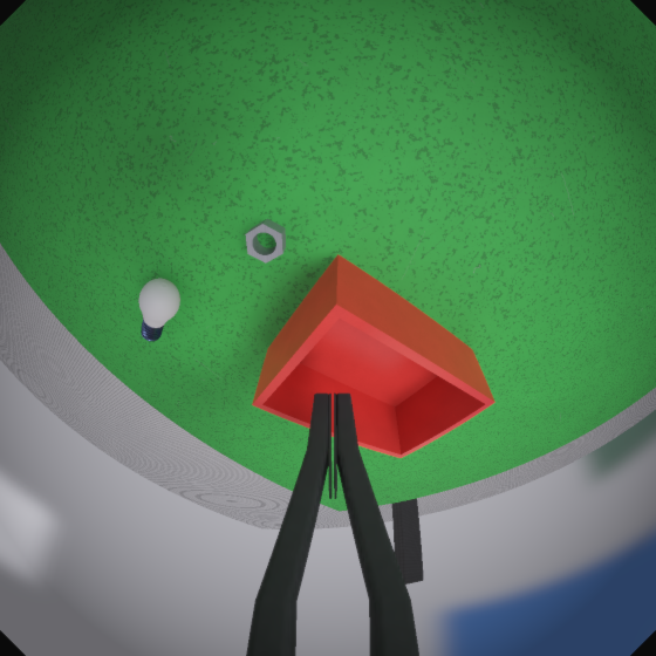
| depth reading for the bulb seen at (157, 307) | 4.7 in. |
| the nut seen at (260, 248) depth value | 4.7 in. |
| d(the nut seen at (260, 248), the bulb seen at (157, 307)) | 2.4 in. |
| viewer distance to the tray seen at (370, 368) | 6.6 in. |
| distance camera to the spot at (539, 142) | 3.1 in. |
